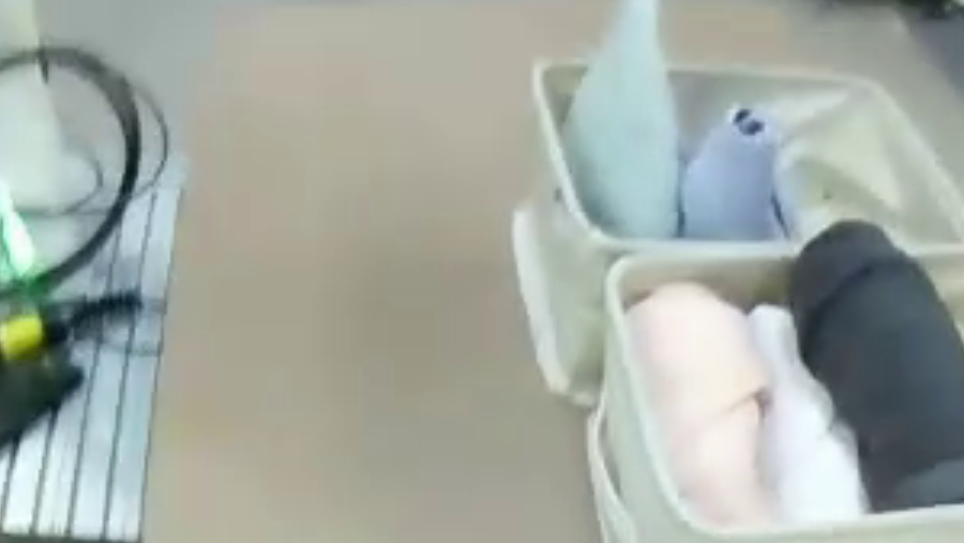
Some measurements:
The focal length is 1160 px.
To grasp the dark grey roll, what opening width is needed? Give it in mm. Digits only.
76
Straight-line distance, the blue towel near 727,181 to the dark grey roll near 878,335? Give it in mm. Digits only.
186
